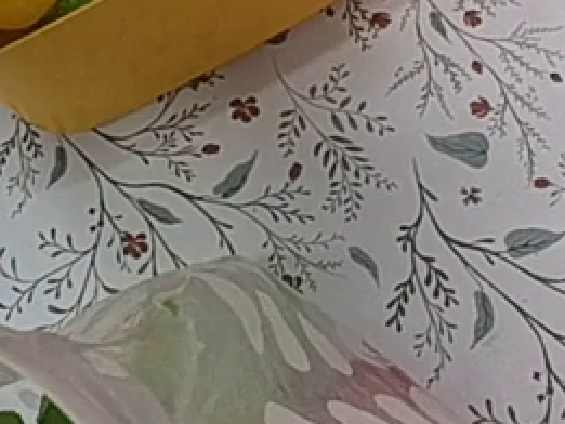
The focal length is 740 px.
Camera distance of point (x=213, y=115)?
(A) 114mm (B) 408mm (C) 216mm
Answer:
B
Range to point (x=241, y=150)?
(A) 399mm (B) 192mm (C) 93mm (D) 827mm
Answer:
A
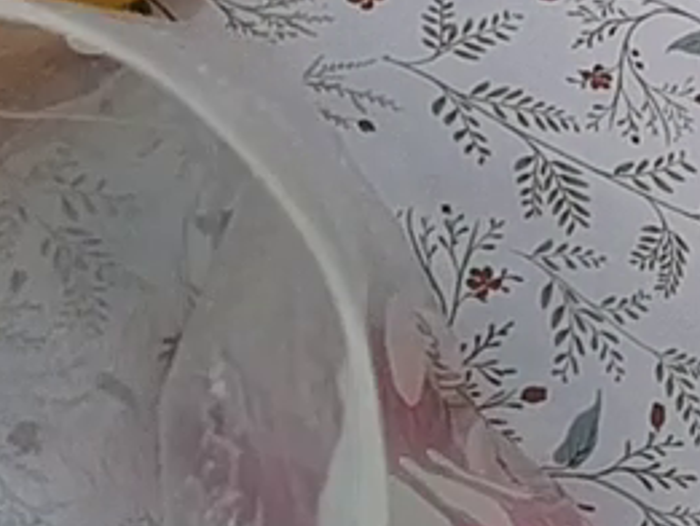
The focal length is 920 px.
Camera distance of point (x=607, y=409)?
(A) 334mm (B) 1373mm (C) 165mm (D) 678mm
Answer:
A
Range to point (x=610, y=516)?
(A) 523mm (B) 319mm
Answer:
B
